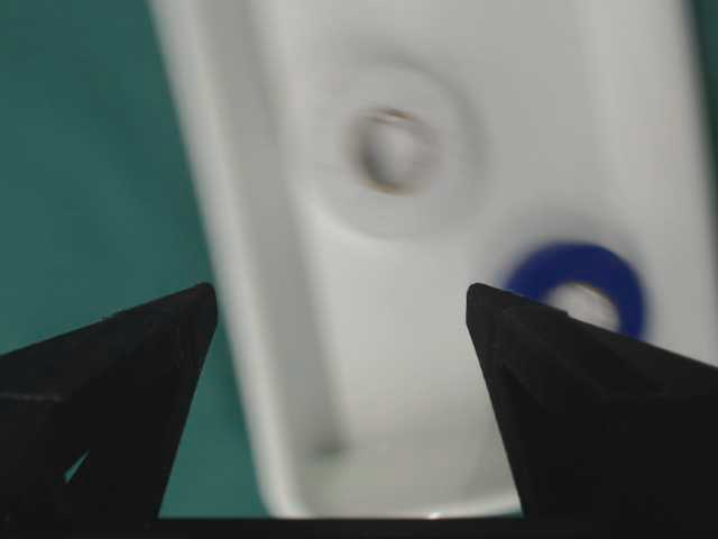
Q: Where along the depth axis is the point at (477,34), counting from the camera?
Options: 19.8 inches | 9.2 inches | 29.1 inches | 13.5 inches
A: 13.5 inches
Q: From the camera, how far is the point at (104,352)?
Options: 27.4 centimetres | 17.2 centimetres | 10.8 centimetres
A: 10.8 centimetres
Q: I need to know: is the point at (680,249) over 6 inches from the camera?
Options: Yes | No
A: Yes
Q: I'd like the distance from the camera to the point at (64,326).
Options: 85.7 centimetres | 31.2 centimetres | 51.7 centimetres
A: 31.2 centimetres
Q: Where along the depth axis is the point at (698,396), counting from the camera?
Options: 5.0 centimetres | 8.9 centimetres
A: 8.9 centimetres
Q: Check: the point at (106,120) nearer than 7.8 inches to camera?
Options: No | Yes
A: No
